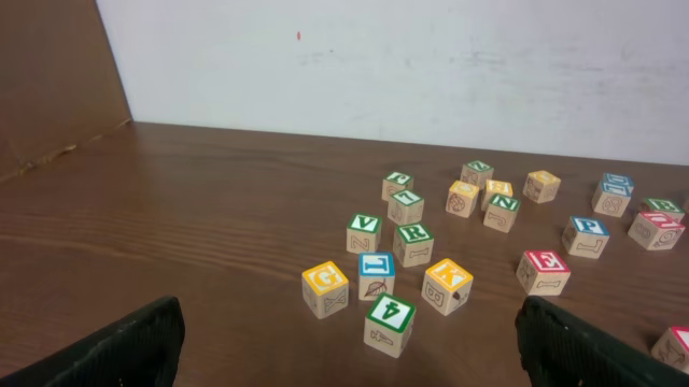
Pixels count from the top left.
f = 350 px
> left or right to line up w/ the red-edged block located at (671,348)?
right
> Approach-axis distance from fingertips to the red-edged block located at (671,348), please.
about 0.106 m
